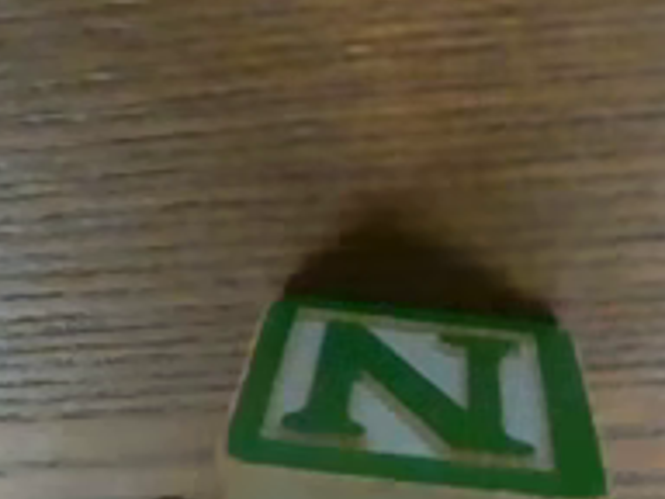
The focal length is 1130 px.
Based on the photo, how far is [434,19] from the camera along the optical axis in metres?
0.100

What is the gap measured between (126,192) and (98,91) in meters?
0.010

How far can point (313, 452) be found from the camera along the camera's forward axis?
86mm

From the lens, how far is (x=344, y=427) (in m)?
0.089

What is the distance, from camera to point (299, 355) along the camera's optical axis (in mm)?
101

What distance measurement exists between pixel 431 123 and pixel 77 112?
0.110 ft

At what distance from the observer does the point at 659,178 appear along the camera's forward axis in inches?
4.13

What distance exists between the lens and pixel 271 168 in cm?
10.7

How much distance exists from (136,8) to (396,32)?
24mm

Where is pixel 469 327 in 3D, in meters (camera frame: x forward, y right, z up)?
(0.108, 0.013, -0.007)

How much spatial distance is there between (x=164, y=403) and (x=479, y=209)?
1.52 inches

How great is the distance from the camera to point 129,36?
10.3 centimetres

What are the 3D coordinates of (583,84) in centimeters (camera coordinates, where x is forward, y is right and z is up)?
(10.2, 2.3, 1.5)

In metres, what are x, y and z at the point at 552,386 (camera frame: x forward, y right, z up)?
(0.099, 0.019, -0.012)

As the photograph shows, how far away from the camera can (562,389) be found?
0.098 metres

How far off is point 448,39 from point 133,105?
30mm

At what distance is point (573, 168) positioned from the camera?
0.344ft
